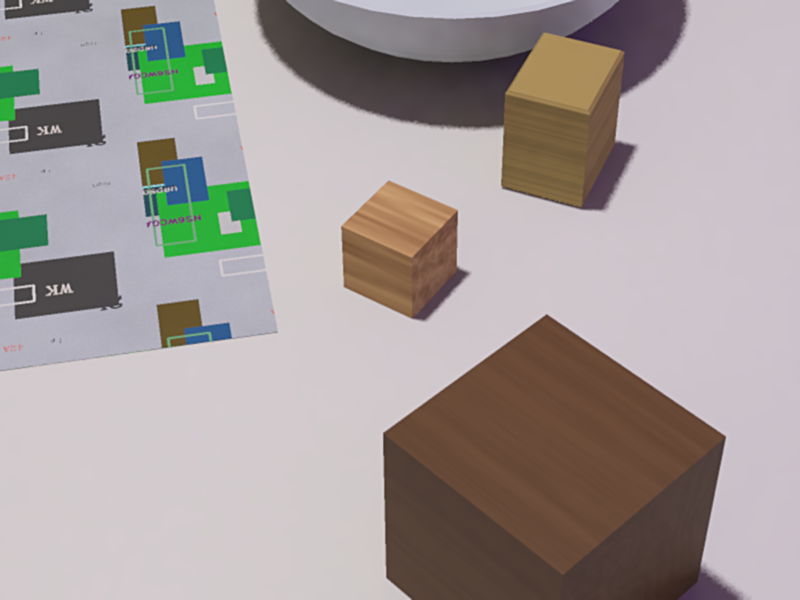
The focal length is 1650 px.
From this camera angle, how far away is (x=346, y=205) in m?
0.539

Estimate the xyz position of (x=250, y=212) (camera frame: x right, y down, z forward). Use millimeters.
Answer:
(-49, -28, 537)

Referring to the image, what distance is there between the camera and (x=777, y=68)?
591 millimetres

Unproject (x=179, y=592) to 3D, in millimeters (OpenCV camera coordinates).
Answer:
(-57, 76, 430)

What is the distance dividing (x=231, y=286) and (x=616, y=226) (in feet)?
0.409

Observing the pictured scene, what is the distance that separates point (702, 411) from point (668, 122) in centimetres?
13.3

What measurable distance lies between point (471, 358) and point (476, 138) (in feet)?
0.340

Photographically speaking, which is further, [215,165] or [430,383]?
[215,165]

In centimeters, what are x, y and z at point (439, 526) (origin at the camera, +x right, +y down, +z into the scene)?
(0.9, 5.4, 39.5)

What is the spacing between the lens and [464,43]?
1.801 feet

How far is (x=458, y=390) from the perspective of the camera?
0.402 meters

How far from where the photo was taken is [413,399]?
0.478 m

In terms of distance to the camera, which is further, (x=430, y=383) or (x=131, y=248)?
(x=131, y=248)

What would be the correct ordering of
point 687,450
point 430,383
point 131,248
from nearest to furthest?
point 687,450
point 430,383
point 131,248

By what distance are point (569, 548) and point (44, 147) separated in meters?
0.272

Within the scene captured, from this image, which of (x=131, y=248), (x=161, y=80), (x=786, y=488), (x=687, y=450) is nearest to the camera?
(x=687, y=450)

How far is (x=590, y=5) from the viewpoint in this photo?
1.810 ft

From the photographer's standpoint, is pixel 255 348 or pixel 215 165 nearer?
pixel 255 348

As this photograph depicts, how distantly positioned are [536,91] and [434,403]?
0.152 metres

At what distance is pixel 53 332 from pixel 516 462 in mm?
175

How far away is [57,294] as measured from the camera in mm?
510

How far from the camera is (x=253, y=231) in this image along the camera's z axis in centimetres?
53.0

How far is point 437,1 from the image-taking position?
615mm
